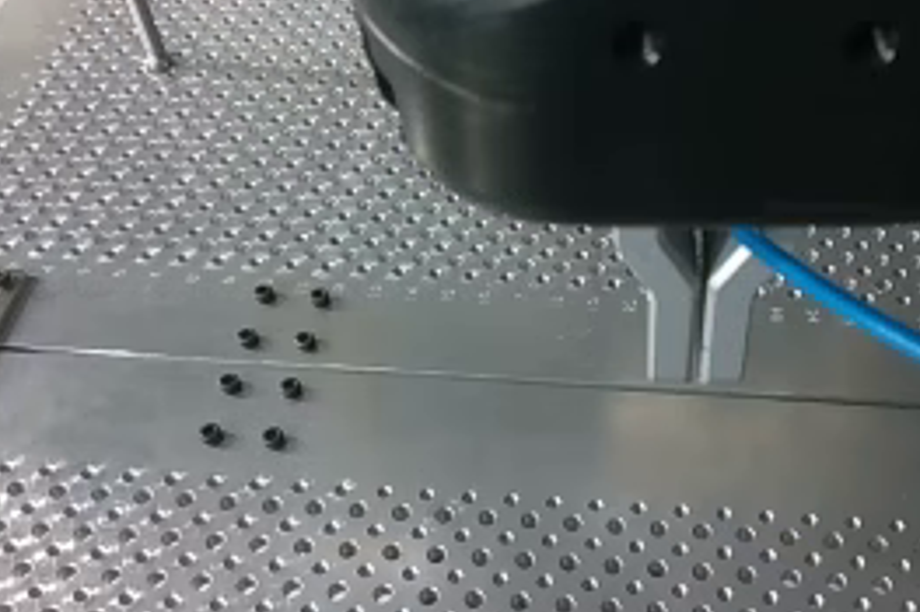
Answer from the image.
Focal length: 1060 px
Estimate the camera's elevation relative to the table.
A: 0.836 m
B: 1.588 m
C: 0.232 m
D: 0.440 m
D

